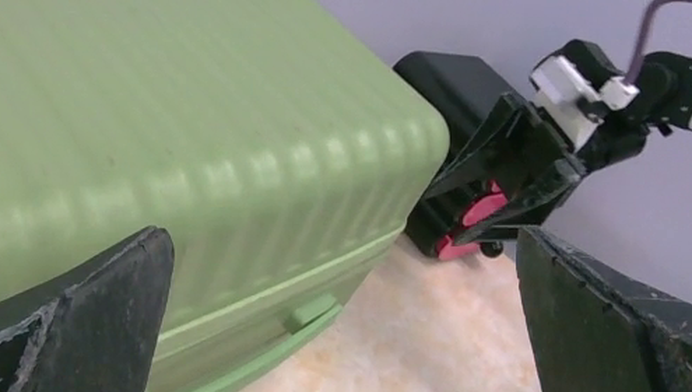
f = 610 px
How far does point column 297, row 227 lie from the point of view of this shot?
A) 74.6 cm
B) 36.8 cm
B)

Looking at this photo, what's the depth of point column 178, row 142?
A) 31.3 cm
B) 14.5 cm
A)

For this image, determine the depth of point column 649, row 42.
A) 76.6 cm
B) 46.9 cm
A)

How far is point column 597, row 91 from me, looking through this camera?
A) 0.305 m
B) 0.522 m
B)

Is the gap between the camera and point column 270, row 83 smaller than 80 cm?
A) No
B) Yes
B)

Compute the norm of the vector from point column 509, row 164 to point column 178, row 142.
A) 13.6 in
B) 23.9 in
A)

